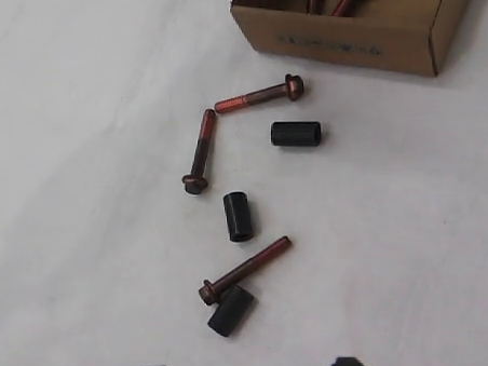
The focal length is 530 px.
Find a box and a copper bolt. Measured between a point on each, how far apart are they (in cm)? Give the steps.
Box: pixel (390, 35), depth ~ 31.7 cm
Copper bolt: pixel (195, 183), depth ~ 38.1 cm
Gap across the image ~ 14.5 cm
Depth gap = 38.1 - 31.7 = 6.4 cm
Distance = sqrt(gap across the image**2 + depth gap**2) = sqrt(14.5**2 + 6.4**2) = 15.8 cm
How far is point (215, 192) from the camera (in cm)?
38.6
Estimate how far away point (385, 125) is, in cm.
34.5
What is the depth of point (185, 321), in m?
0.369
